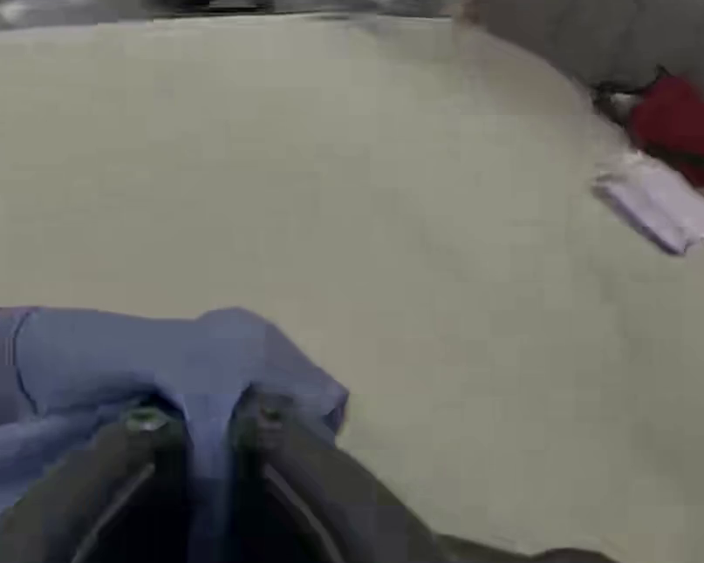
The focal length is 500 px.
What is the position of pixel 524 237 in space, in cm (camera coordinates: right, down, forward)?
(19.6, -4.2, 54.7)

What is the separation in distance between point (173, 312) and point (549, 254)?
402 millimetres

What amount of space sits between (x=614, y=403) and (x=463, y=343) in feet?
0.51

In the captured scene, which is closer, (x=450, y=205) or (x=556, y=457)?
(x=556, y=457)

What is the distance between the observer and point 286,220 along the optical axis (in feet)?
1.50

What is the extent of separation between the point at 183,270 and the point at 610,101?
917mm

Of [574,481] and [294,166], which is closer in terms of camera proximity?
[574,481]

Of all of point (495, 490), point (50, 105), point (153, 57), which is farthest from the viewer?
point (153, 57)

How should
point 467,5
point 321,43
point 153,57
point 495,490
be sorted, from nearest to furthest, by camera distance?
point 495,490, point 153,57, point 321,43, point 467,5

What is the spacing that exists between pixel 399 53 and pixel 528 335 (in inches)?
26.45

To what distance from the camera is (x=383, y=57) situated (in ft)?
2.81

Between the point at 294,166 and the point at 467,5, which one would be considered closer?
the point at 294,166

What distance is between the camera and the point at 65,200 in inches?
15.32

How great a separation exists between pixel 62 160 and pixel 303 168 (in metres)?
0.26

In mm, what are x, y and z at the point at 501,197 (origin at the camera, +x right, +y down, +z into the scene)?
(185, -94, 594)

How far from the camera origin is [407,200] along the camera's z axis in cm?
53.7

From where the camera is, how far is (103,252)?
36.5cm

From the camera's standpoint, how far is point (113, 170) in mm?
438

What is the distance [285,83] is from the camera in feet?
2.23

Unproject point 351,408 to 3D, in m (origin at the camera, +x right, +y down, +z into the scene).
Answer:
(0.002, 0.087, 0.341)

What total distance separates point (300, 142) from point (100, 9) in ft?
6.85

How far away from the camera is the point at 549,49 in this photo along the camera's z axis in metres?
1.06

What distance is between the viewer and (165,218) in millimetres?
414
